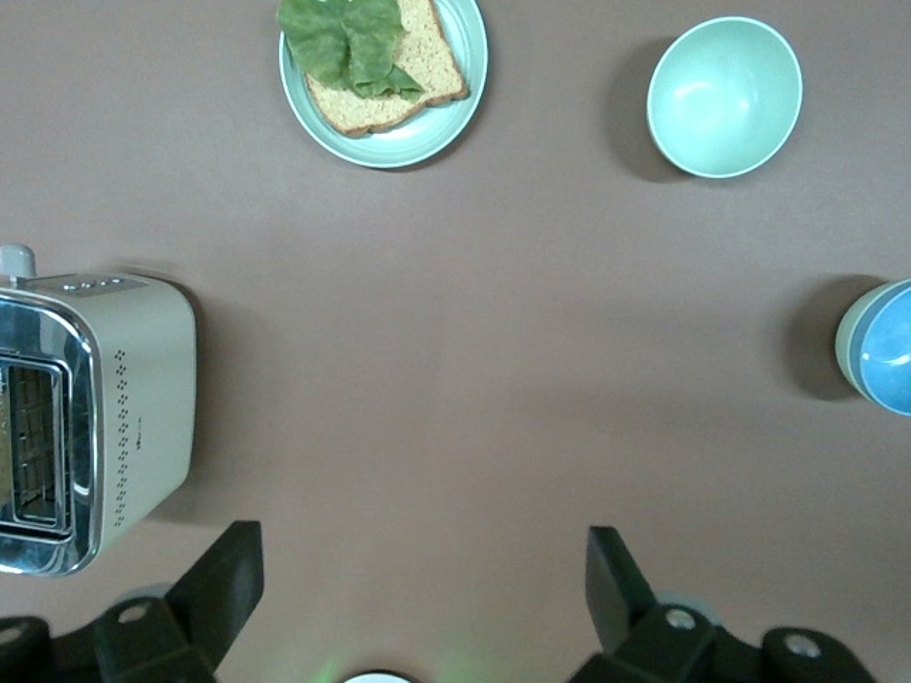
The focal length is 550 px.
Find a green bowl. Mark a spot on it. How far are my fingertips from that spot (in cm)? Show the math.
Where the fingertips would meet: at (425, 556), depth ≈ 16.4 cm
Green bowl: at (726, 91), depth ≈ 52.5 cm
Ahead = object depth − fingertip depth = 52.5 − 16.4 = 36.1 cm
Right of the fingertips ≈ 26.6 cm
Down from the fingertips ≈ -30.8 cm
Distance = √(ahead² + right² + down²) = √(36.1² + 26.6² + (-30.8)²) = 54.4 cm
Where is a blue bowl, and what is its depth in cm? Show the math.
Location: (884, 363)
Edges: (873, 290), (873, 401)
Size in the image = 401 − 290 = 111 px
Actual size ≈ 10.8 cm
Distance from the camera = focal length × actual size ÷ size in the image = 550 × 10.8 ÷ 111 = 53.5 cm
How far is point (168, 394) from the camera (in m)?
0.55
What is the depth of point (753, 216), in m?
0.56
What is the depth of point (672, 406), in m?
0.60
